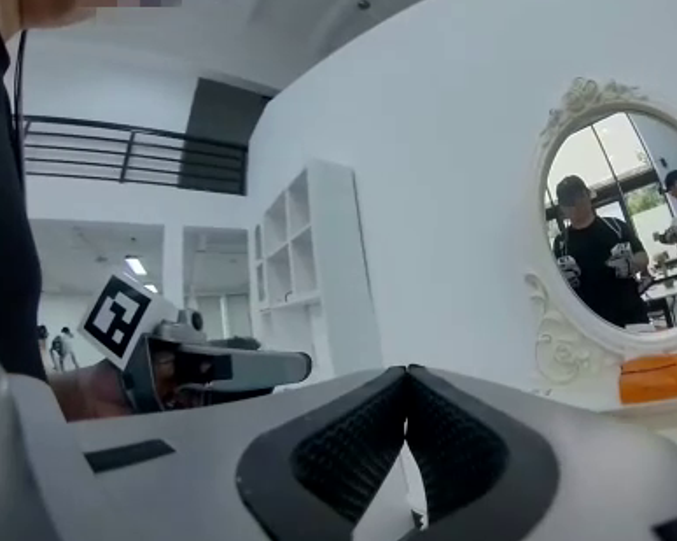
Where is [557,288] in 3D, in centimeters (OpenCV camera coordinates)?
(54.5, 6.3, 52.9)

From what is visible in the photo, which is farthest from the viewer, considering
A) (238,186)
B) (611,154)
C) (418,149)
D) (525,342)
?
(238,186)

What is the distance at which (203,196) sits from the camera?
2.942 m

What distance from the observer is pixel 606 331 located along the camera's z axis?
427 millimetres

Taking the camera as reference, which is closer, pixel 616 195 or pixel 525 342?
pixel 616 195

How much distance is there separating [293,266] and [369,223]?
38.3 centimetres

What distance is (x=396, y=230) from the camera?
101.2cm

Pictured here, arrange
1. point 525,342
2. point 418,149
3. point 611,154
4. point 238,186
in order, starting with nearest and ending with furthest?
1. point 611,154
2. point 525,342
3. point 418,149
4. point 238,186

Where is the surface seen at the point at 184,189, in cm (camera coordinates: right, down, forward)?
(-178.0, -84.8, 286.9)

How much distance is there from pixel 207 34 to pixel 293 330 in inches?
186.52

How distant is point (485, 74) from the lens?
648 mm

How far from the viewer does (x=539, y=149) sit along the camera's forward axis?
1.733 feet

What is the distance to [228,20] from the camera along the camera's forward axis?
323.6 centimetres

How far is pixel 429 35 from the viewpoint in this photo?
830mm

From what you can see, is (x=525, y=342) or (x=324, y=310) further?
(x=324, y=310)

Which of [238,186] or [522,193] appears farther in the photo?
[238,186]

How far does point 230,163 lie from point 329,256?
9.068 feet

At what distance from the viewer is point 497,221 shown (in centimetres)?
67.4

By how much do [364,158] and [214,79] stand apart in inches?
151.02

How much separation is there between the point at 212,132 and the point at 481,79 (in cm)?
368.8

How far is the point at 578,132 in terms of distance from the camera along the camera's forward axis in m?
0.447

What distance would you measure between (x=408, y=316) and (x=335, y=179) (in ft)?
2.238

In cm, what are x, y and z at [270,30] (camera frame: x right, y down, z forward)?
(-140.3, -391.2, 350.5)
